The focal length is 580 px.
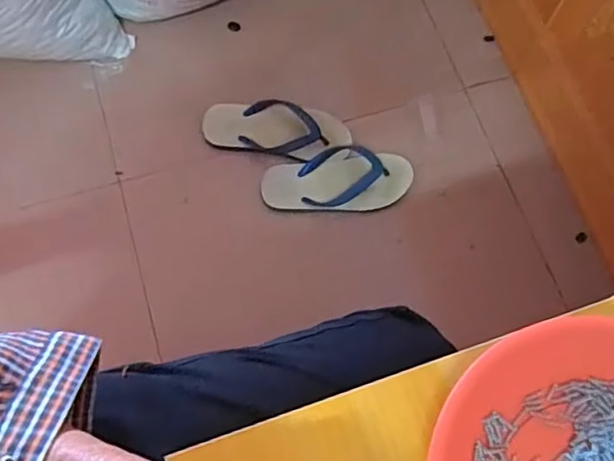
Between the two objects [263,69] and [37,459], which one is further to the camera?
[263,69]

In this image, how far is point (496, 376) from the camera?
1.075ft

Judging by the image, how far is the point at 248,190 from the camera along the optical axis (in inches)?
35.68

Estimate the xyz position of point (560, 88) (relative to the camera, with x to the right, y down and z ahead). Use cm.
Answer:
(40.0, -22.5, 90.3)

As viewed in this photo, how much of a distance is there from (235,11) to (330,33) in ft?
0.55

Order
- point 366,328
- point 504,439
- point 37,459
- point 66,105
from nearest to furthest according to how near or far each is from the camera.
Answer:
point 37,459, point 504,439, point 366,328, point 66,105

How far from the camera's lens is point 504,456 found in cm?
32.9

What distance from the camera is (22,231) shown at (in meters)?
0.89

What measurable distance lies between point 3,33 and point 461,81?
71.0 centimetres

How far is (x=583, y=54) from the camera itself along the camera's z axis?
0.82m

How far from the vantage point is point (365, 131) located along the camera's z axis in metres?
0.95

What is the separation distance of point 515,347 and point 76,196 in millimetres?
743

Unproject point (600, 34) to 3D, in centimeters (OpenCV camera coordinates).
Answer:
(40.0, -26.7, 78.0)

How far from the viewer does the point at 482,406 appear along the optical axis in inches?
12.85

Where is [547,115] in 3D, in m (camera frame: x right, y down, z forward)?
(0.399, -0.190, 0.950)

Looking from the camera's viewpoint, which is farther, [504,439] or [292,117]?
[292,117]

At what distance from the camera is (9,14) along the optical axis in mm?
820

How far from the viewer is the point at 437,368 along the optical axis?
0.35 m

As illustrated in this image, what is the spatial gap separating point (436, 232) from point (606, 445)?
1.956 ft

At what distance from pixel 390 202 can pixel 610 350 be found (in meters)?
0.58

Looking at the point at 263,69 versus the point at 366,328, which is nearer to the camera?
the point at 366,328

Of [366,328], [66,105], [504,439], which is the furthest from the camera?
[66,105]

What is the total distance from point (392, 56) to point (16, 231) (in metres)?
0.68
